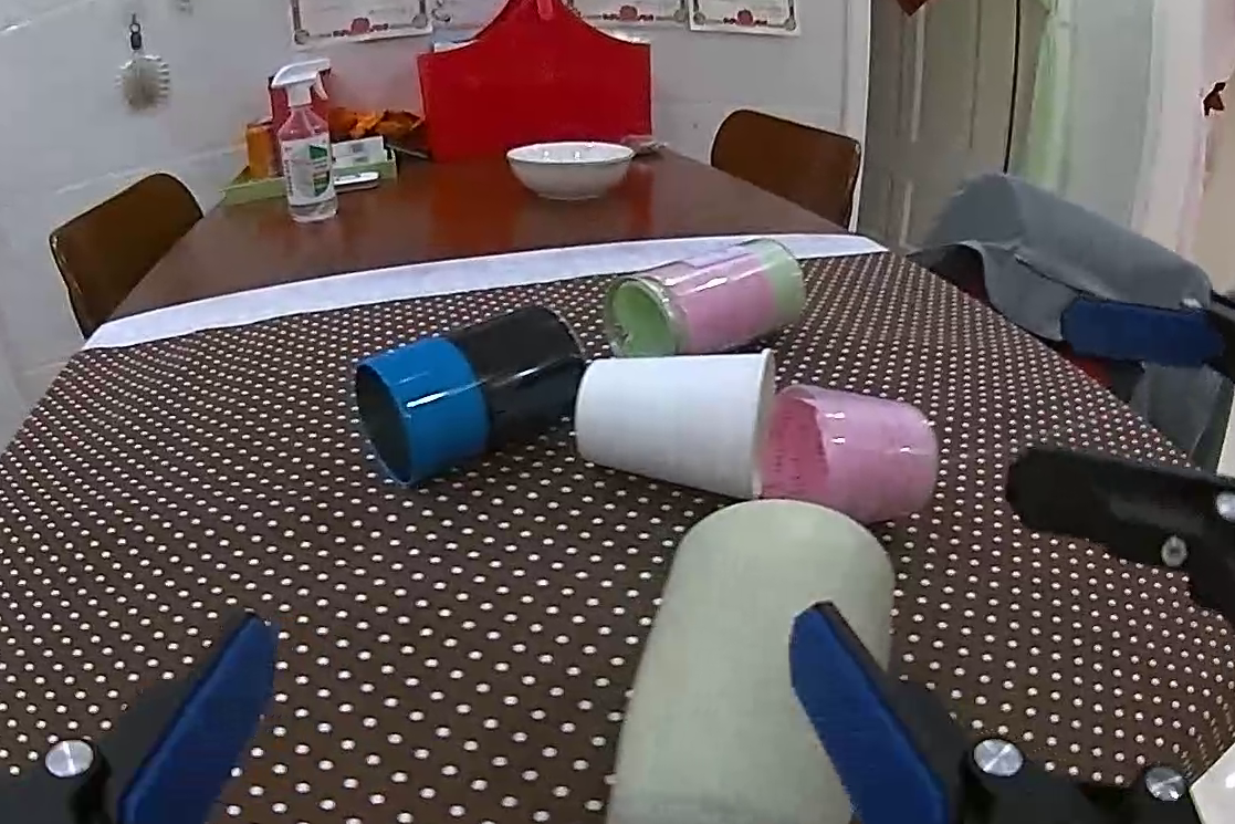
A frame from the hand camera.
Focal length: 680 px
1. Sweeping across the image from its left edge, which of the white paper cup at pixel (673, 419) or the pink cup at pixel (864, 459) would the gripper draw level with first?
the white paper cup
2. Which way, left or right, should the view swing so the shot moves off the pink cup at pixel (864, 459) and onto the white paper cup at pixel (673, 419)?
left
